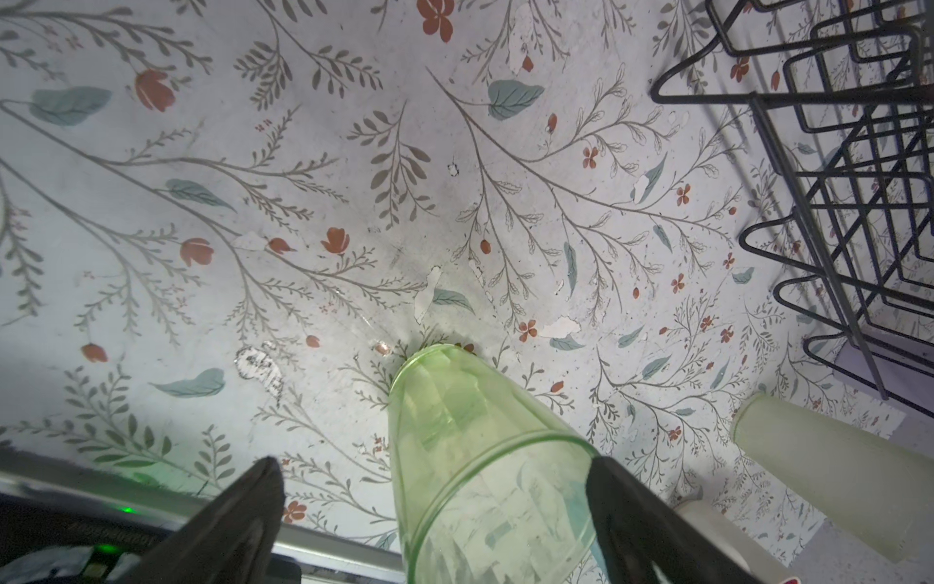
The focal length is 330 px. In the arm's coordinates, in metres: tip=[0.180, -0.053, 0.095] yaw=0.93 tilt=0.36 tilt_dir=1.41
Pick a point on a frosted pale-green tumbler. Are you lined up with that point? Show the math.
Frosted pale-green tumbler: pixel (491, 463)
Going straight down, the gripper lands at: (382, 338)
Error right in the picture ≈ 0.019 m
Error up in the picture ≈ -0.004 m
Picture right, in the arm's axes = (cos(yaw), sin(yaw)) = (cos(0.93), sin(0.93)) = (0.598, 0.802)
Picture up, in the arm's axes = (-sin(yaw), cos(yaw)) = (-0.802, 0.598)
Move = error right × picture right + error up × picture up = 0.019 × (0.598, 0.802) + (-0.004) × (-0.802, 0.598) = (0.015, 0.013) m
New position = tip + move = (0.180, -0.053) + (0.015, 0.013) = (0.195, -0.040) m
Distance to move = √(0.015² + 0.013²) = 0.01985 m
Lined up (within 0.02 m)? 0.01985 < 0.02, so yes
